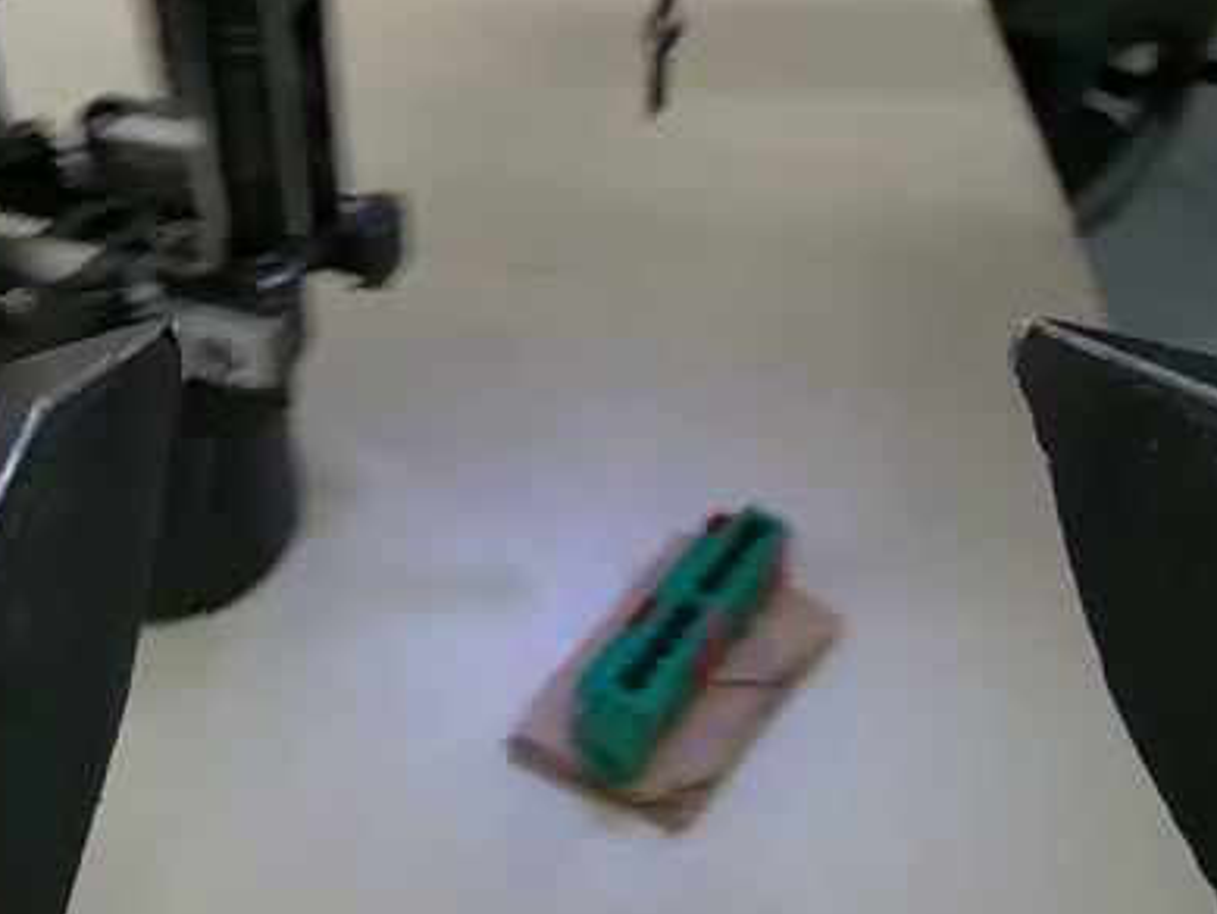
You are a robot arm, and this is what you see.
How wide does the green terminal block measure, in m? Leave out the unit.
0.013
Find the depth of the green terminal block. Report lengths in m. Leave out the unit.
0.179
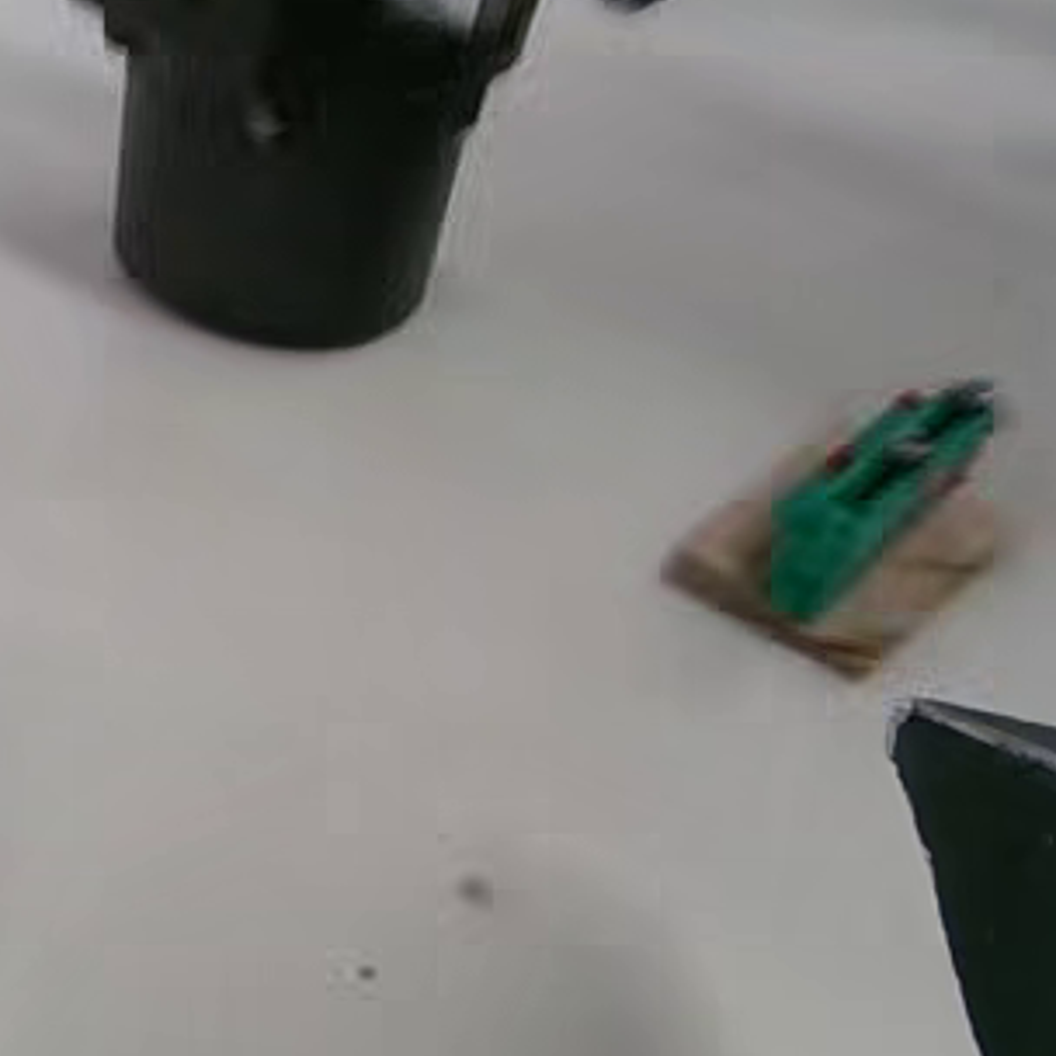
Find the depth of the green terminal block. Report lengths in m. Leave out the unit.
0.178
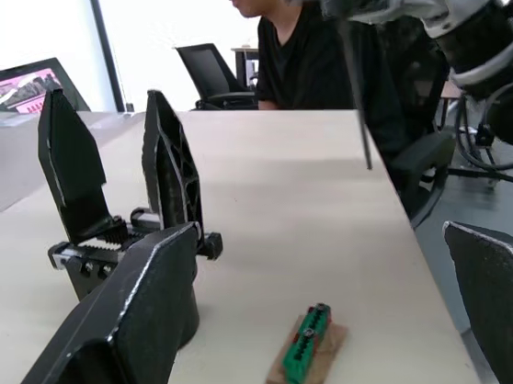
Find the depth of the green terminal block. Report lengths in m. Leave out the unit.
0.191
